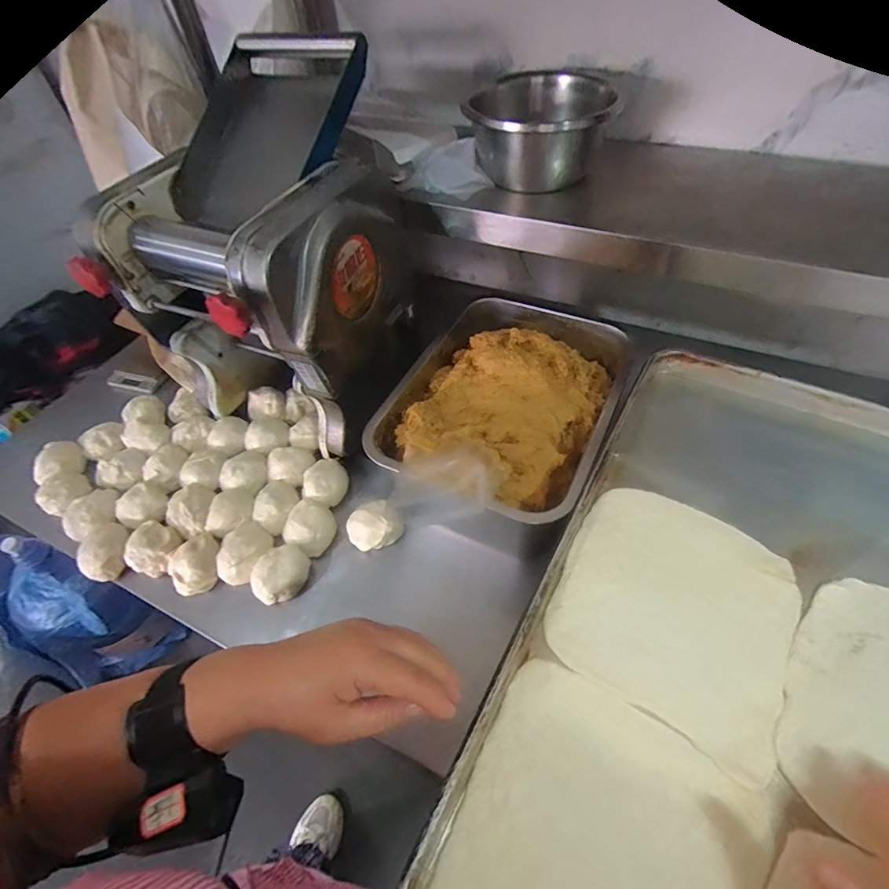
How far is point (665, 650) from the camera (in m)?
0.40
